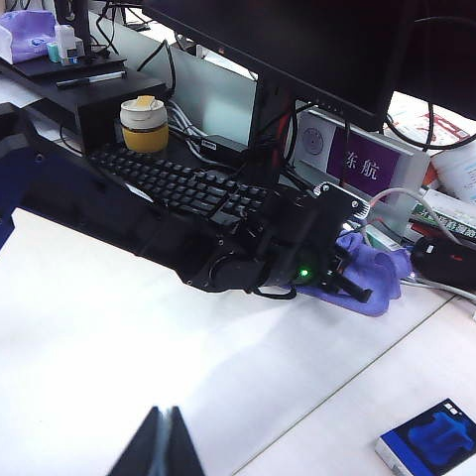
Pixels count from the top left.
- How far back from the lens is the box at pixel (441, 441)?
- 42.7 cm
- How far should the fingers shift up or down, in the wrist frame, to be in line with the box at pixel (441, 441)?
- 30.6 cm down
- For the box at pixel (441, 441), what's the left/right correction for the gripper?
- 22.7 cm right
